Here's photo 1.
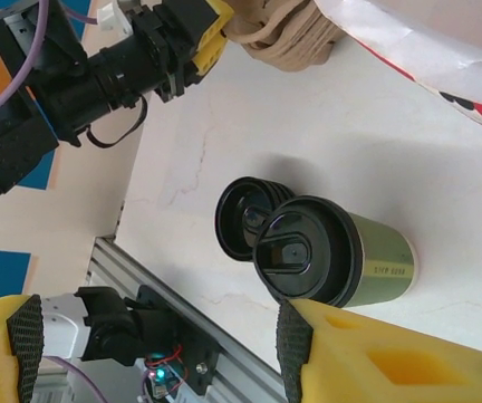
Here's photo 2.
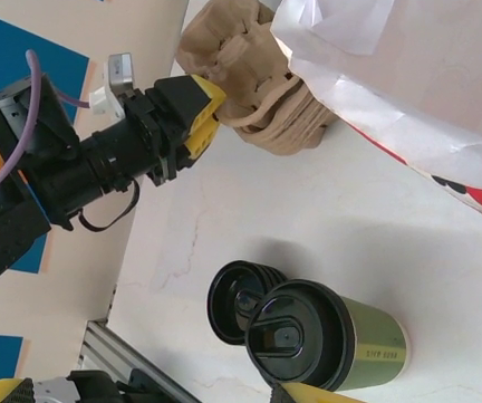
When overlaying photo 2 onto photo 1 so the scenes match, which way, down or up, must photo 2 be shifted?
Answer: up
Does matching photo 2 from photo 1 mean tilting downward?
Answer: no
